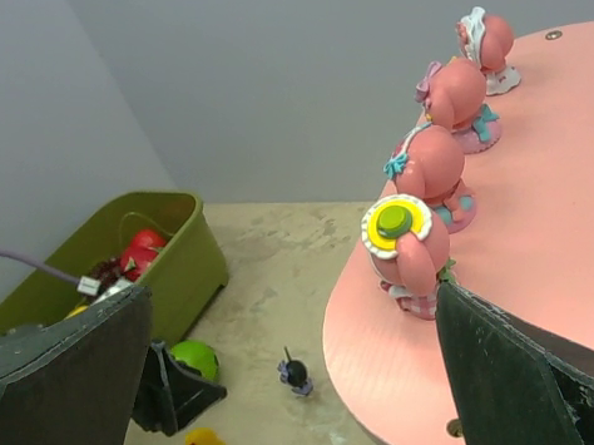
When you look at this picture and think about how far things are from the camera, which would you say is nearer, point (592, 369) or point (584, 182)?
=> Point (592, 369)
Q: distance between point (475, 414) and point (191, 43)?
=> ~87.9 centimeters
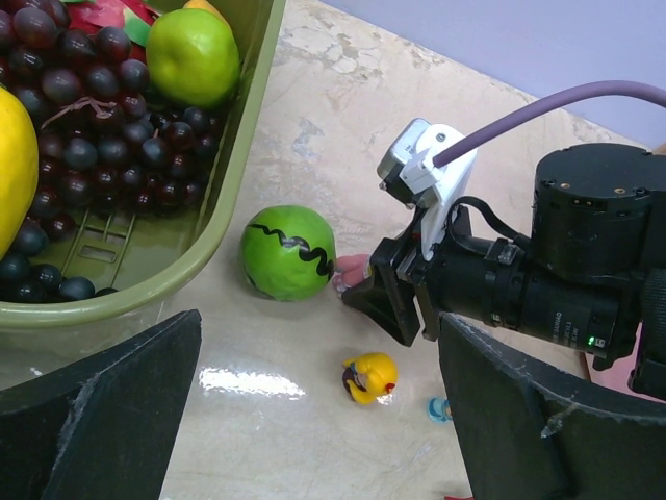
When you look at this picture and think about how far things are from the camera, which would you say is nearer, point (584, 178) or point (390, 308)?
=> Point (584, 178)
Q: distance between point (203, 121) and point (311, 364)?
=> ~22.1 centimeters
